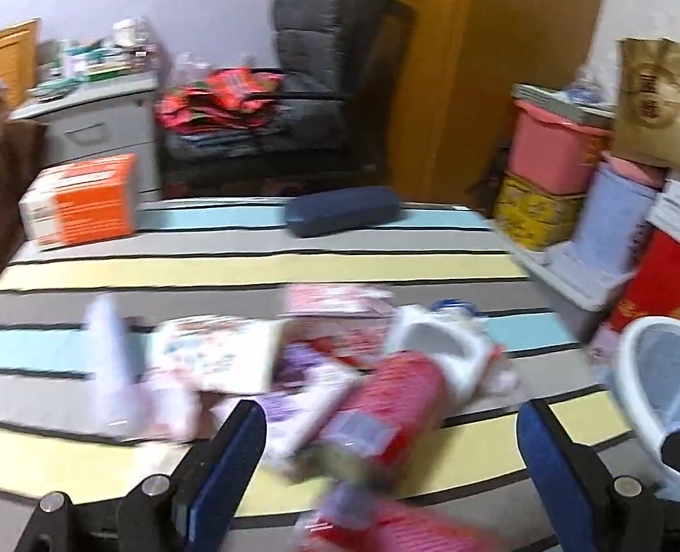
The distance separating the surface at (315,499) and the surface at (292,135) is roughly 0.813 m.
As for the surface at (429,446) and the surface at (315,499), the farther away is the surface at (429,446).
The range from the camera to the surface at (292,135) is 0.868 m.
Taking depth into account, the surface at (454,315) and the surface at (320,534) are 0.170 m apart.
